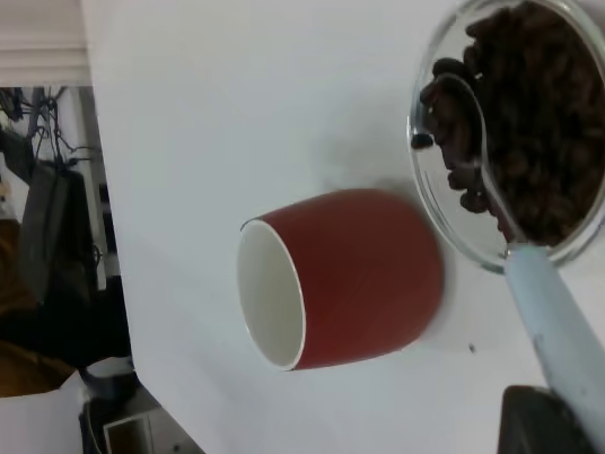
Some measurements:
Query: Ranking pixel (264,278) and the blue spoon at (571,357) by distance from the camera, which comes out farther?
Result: Pixel (264,278)
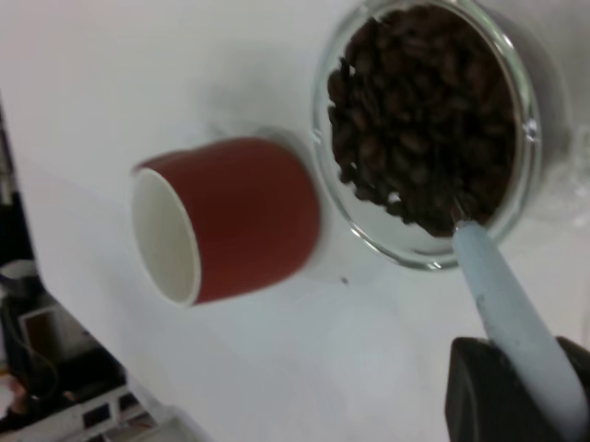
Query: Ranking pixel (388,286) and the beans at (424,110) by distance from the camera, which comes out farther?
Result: Pixel (388,286)
